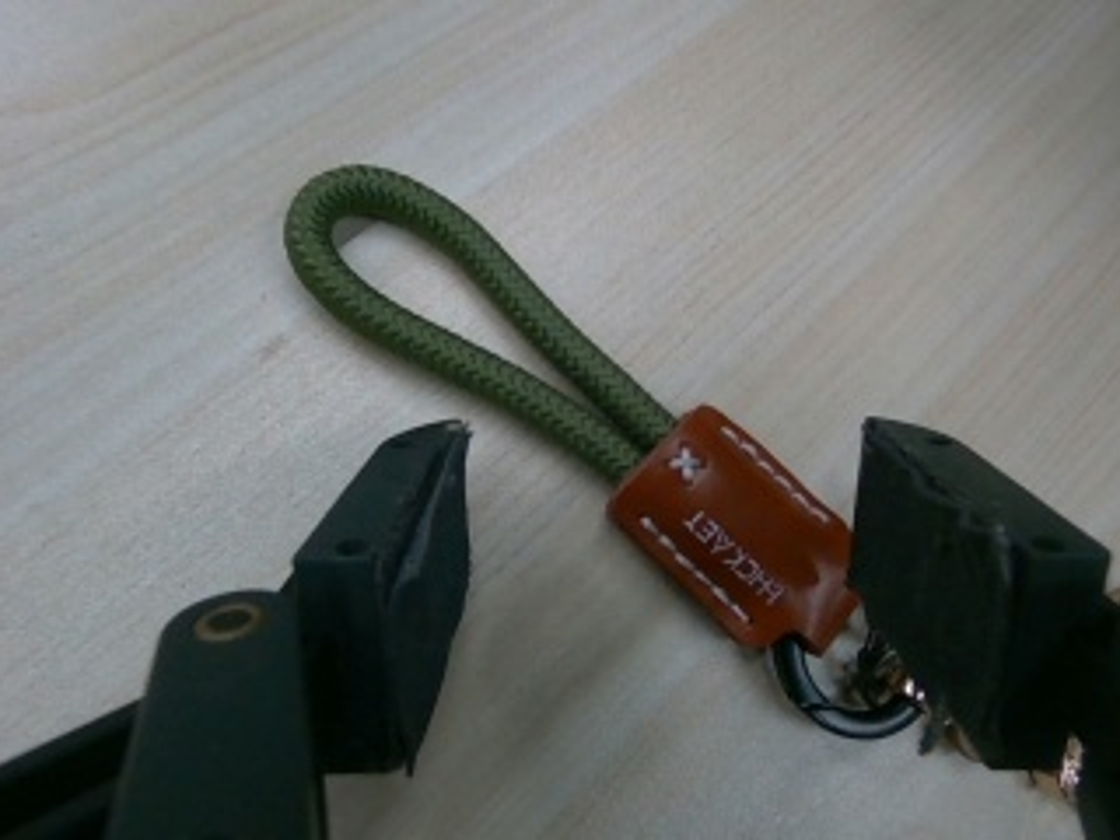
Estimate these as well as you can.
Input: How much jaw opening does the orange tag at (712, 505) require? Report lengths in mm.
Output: 24
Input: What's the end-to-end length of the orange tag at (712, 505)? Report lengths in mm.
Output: 39
